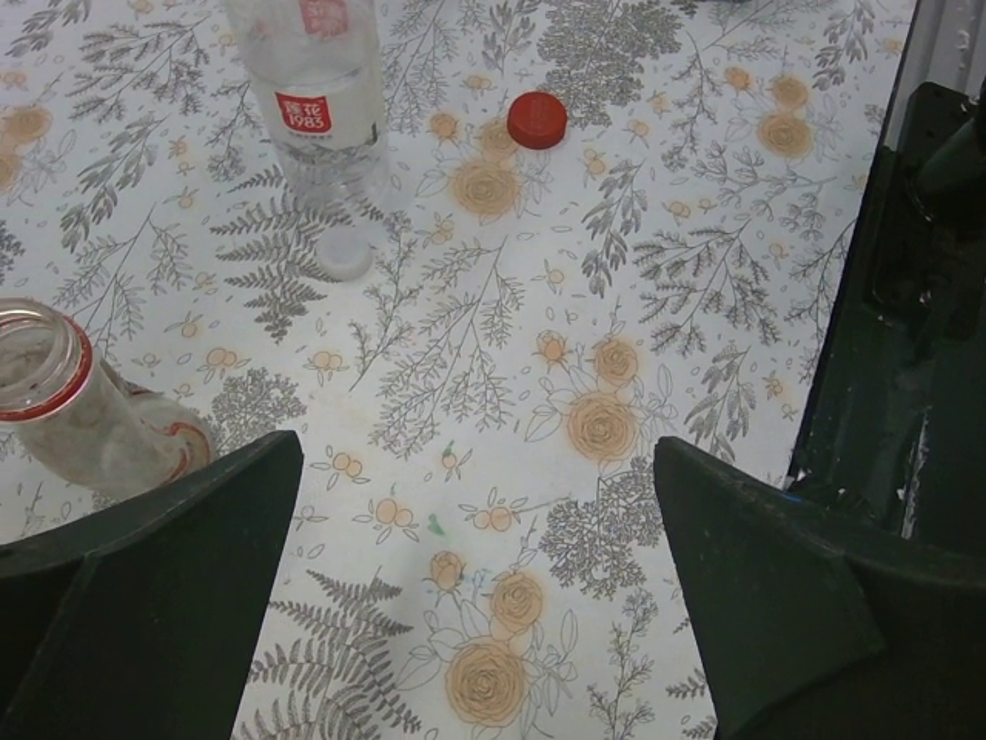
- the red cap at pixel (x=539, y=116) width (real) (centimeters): 4
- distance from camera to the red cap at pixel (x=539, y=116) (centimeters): 40
